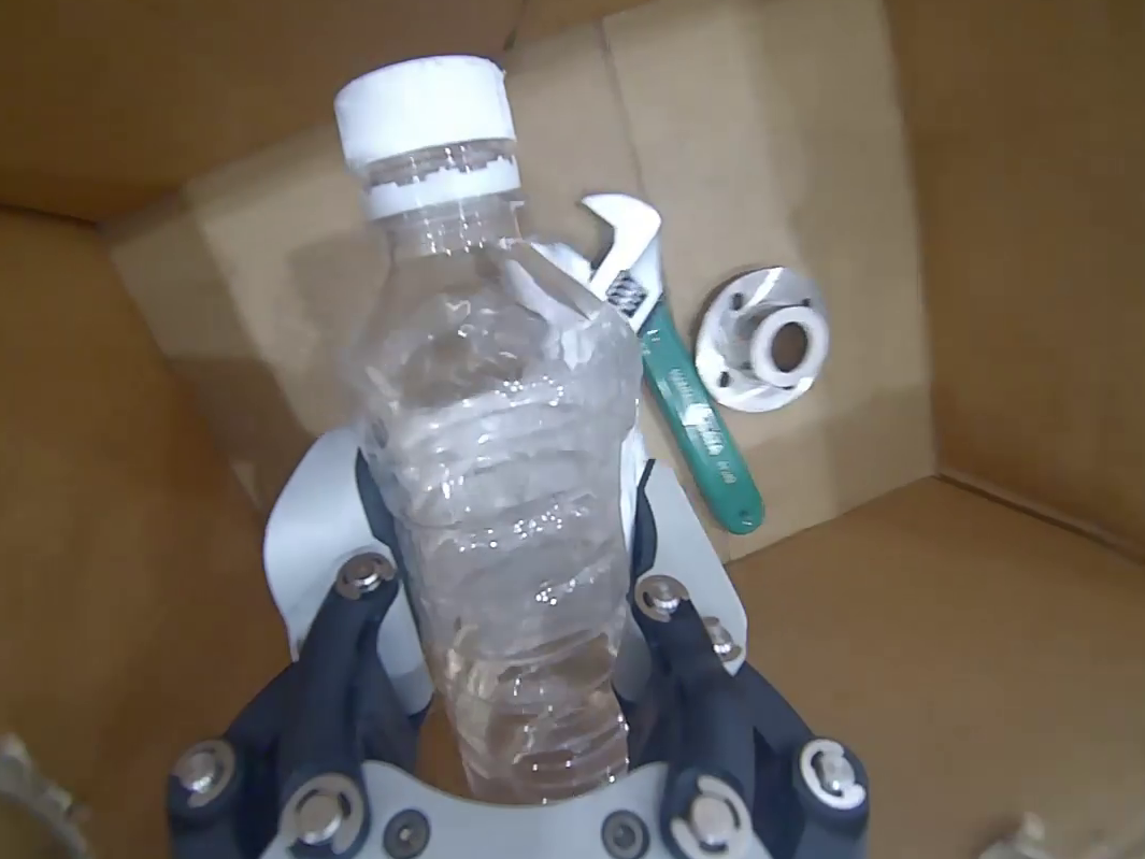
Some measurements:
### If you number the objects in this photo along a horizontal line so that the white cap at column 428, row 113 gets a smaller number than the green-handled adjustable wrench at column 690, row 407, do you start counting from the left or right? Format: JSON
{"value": "left"}

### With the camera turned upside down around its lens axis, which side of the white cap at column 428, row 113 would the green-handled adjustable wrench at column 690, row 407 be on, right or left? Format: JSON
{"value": "left"}

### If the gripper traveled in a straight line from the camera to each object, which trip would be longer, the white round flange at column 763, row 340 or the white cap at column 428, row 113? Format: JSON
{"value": "the white round flange"}

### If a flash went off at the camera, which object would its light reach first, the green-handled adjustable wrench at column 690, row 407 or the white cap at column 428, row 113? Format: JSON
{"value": "the white cap"}

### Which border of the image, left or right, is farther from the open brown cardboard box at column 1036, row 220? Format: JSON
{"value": "left"}

